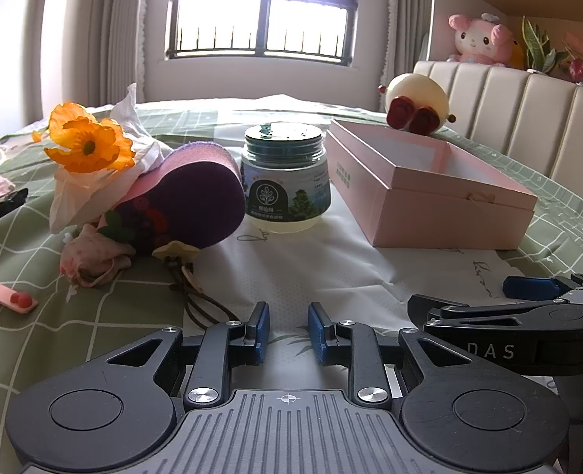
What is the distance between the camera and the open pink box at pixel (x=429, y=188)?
20.1 cm
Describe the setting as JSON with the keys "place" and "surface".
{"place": "a bedroom with a window", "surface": "a bed with a quilted cover"}
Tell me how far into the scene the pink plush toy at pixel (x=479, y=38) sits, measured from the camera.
88.5 cm
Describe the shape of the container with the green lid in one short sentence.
It is a short, rounded cylinder.
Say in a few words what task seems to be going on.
Sorting items into a box
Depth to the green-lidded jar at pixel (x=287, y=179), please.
21.7 cm
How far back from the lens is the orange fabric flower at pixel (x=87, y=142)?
13.2 cm
